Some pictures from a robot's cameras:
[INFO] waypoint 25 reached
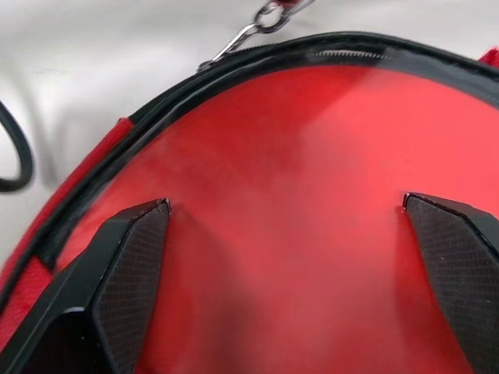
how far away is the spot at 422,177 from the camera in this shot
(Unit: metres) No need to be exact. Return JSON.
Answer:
{"value_m": 0.11}
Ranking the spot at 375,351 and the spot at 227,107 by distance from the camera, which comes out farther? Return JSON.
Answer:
{"value": "spot at 227,107"}
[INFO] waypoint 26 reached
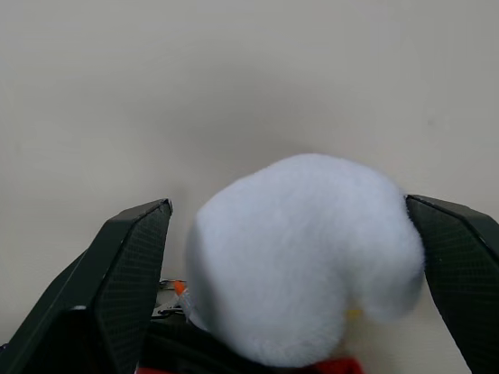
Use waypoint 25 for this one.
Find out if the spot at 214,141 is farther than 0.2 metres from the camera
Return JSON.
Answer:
{"value": false}
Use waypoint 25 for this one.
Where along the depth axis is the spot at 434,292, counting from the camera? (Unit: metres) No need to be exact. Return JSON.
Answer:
{"value_m": 0.09}
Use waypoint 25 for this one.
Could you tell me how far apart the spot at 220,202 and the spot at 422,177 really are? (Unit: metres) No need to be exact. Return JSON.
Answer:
{"value_m": 0.06}
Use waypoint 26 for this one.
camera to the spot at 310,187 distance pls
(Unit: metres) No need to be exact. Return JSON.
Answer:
{"value_m": 0.09}
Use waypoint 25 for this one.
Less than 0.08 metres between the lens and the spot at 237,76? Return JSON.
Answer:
{"value": false}
